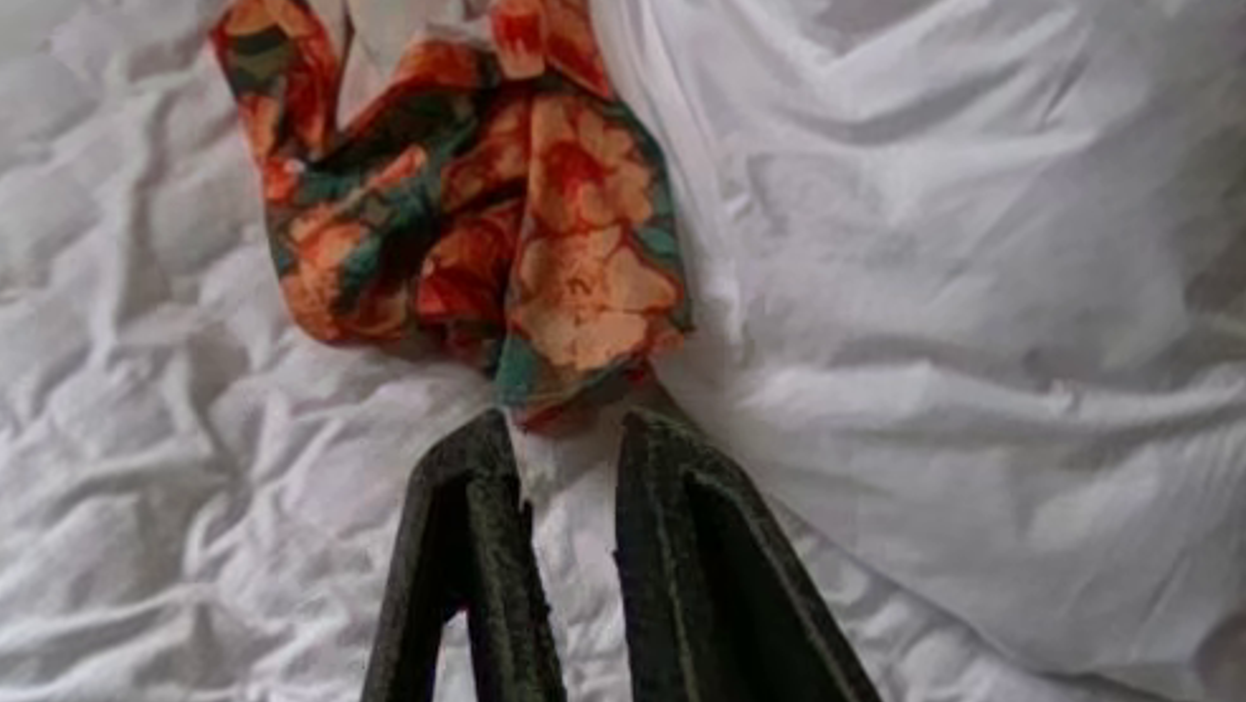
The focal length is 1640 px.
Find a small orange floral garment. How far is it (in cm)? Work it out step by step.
Location: (474, 239)
Endpoints: (266, 221), (603, 67)
Span in pixels = √((603 − 266)² + (221 − 67)²) = 371 px
Physical span ≈ 22.5 cm
Depth = focal length × physical span ÷ span in pixels = 1640 × 22.5 ÷ 371 = 99.5 cm
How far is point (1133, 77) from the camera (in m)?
0.83
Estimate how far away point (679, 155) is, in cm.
97.2
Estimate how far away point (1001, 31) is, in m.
0.85
